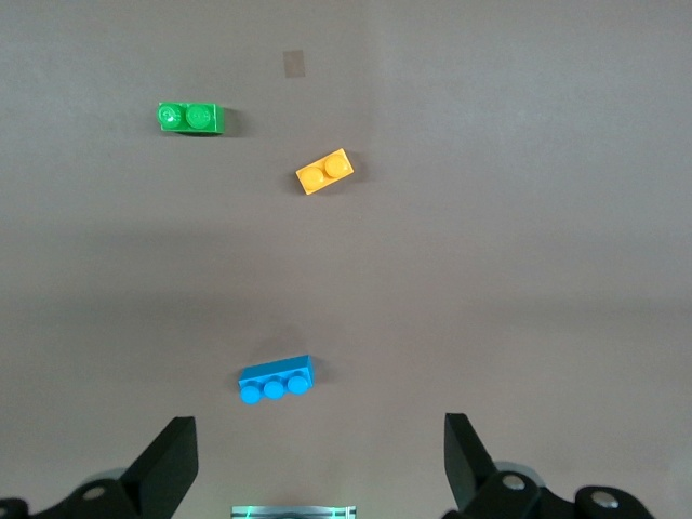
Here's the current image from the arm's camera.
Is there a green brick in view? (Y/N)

Y

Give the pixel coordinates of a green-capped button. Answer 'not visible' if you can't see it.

not visible

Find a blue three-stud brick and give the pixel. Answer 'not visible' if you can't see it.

<276, 381>

